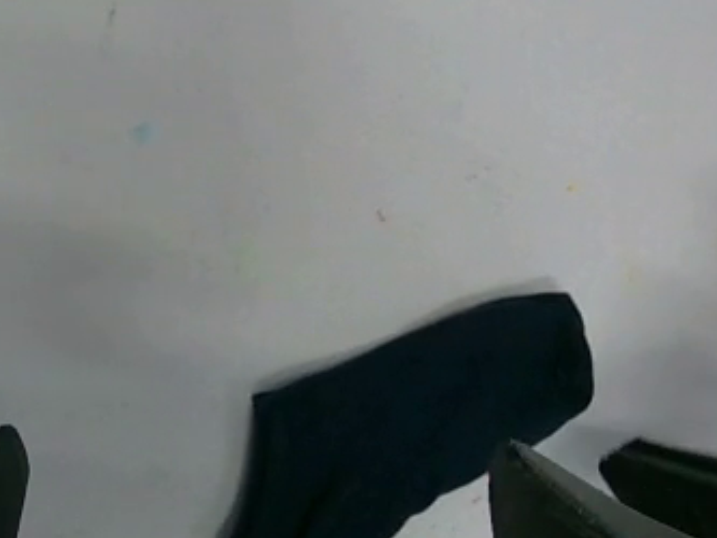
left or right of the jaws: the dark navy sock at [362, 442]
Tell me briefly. Right for the dark navy sock at [362, 442].
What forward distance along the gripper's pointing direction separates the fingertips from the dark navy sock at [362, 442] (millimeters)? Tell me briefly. 108 millimeters forward.
